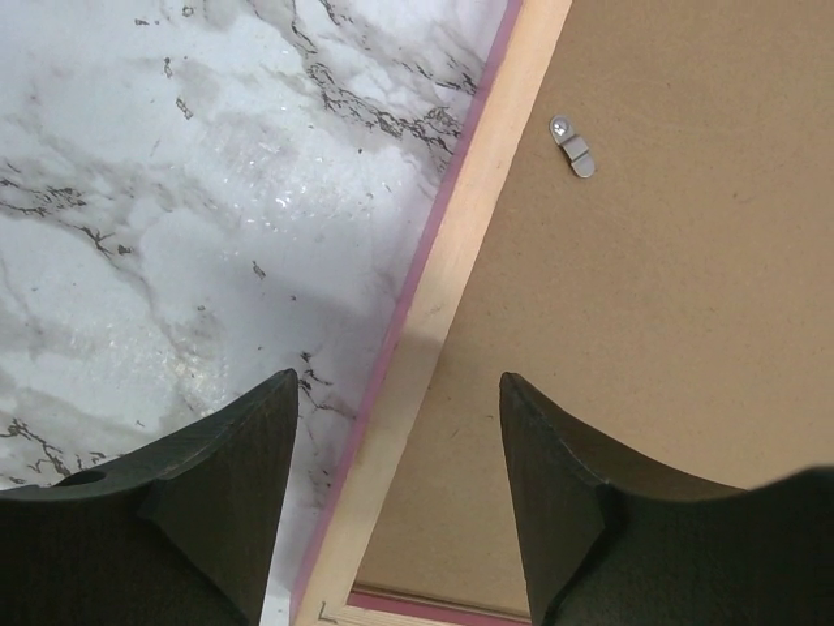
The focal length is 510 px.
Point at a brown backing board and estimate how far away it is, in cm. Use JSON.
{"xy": [656, 290], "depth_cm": 19.4}
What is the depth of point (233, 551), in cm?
9.7
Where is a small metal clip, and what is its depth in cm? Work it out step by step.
Position in the image: (575, 146)
Opposite edges: (555, 118), (591, 174)
Apparent size = sqrt((591 - 555)^2 + (174 - 118)^2) = 67 px
Actual size: about 2.3 cm
Distance = focal length * actual size / apparent size = 510 * 2.3 / 67 = 17.5 cm
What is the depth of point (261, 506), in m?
0.113
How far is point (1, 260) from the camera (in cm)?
15.2
